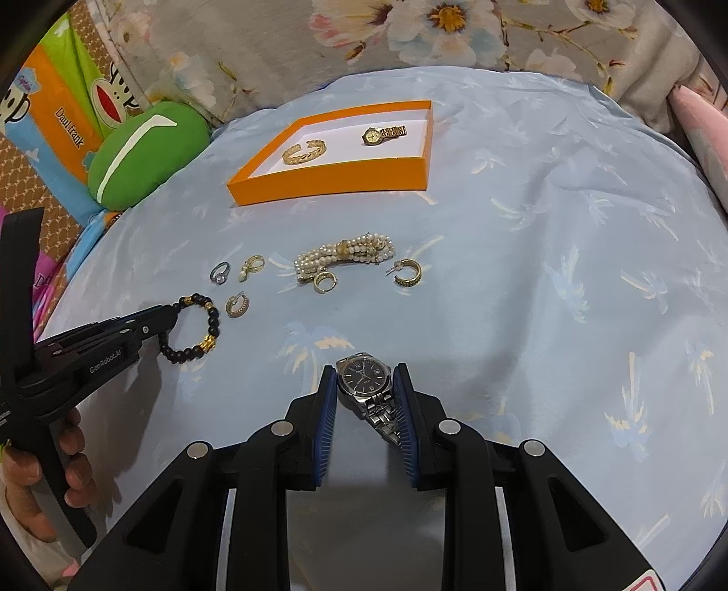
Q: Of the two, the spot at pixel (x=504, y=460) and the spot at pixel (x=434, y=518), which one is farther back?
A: the spot at pixel (x=434, y=518)
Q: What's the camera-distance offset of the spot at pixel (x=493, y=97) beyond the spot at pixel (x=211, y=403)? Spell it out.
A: seventeen centimetres
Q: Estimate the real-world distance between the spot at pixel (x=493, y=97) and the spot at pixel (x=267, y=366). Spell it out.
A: forty-seven centimetres
